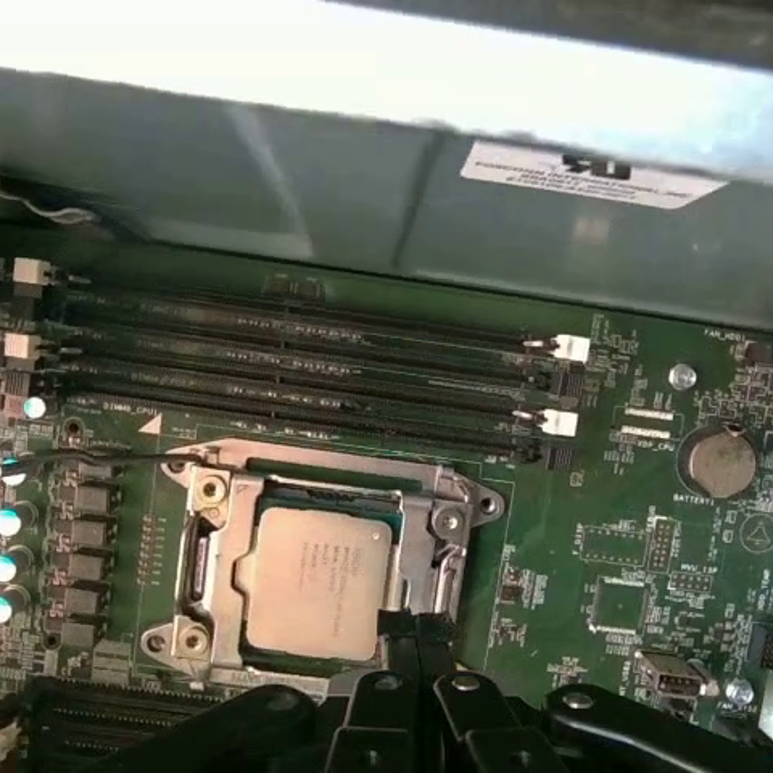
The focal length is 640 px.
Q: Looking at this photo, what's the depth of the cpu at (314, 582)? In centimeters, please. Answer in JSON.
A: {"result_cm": 18.9}
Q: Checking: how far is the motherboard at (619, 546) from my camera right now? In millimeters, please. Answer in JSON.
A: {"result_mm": 198}
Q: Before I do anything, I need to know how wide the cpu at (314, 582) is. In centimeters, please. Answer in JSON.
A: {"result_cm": 4.4}
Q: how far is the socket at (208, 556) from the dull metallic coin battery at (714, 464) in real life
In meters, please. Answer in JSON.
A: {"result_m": 0.155}
